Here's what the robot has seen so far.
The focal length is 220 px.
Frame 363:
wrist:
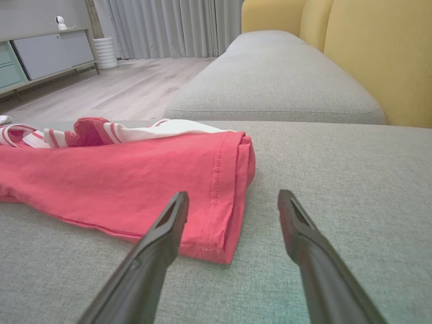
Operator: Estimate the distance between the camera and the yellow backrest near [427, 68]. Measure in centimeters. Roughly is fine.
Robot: Maybe 42 centimetres.
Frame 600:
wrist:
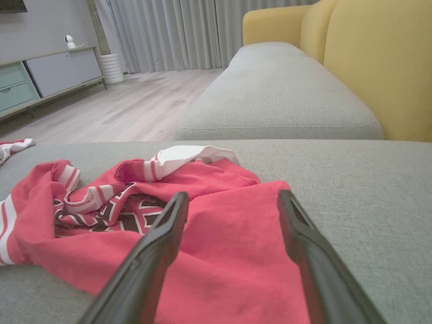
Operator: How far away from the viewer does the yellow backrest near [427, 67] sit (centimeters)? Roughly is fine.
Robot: Approximately 43 centimetres.
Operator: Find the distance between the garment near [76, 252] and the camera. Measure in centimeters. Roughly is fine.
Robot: It's roughly 17 centimetres from the lens.
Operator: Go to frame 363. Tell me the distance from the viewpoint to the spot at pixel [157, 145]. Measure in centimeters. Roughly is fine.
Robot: Its depth is about 19 centimetres.
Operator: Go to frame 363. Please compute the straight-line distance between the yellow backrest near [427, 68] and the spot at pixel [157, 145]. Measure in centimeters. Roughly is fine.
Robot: Best guess: 56 centimetres.
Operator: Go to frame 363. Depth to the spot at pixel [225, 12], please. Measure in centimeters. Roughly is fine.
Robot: Approximately 320 centimetres.
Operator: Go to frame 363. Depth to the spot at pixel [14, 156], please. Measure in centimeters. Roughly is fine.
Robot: Looks like 22 centimetres.
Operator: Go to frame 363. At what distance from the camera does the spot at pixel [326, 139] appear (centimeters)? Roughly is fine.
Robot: 28 centimetres.
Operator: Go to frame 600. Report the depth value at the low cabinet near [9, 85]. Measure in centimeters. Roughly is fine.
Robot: Looks like 184 centimetres.
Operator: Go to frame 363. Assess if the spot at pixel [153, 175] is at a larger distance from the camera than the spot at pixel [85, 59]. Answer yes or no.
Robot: no
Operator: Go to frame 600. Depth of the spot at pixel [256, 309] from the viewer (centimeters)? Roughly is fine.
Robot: Its depth is about 14 centimetres.
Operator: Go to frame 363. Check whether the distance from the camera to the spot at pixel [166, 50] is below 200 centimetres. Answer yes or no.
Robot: no
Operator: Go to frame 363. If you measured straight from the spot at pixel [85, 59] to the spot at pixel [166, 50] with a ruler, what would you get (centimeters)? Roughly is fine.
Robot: Approximately 135 centimetres.
